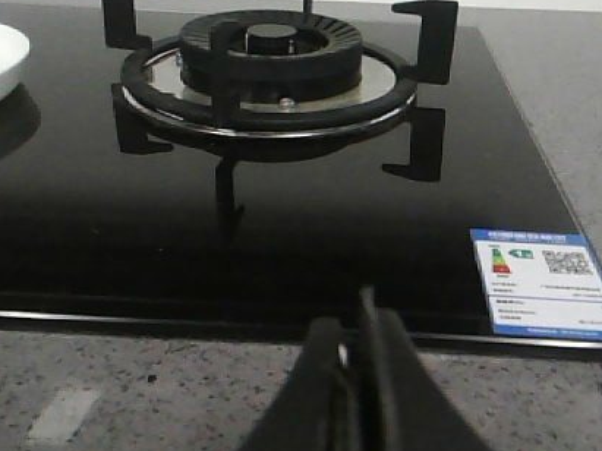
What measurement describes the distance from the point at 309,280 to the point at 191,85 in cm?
19.3

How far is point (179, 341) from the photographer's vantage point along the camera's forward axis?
0.790ft

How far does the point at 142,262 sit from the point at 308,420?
197mm

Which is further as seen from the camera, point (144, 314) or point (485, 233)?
point (485, 233)

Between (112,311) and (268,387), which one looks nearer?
(268,387)

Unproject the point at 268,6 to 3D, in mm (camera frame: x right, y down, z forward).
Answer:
(-30, -204, 663)

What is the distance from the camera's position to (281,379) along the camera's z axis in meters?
0.225

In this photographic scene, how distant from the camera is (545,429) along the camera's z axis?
0.684 ft

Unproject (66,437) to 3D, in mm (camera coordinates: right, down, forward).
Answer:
(-63, 57, 206)

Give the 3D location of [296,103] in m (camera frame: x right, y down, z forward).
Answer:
(-0.003, -0.068, 0.399)

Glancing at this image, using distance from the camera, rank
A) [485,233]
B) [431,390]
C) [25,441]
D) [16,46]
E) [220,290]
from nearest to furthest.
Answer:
[431,390] < [25,441] < [220,290] < [485,233] < [16,46]

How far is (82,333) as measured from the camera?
0.800 ft

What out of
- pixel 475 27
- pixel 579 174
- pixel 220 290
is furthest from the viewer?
pixel 475 27

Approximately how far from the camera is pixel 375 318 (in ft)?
0.368

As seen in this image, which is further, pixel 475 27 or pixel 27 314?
pixel 475 27

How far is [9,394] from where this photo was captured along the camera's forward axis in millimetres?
220

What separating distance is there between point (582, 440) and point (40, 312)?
17.3cm

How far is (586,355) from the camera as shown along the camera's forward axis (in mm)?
232

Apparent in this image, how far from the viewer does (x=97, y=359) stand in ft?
0.766

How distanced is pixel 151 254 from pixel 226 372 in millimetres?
67

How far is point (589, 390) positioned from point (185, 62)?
0.286 metres

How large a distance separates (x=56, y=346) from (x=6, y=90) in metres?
0.212

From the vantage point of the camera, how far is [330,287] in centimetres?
25.8
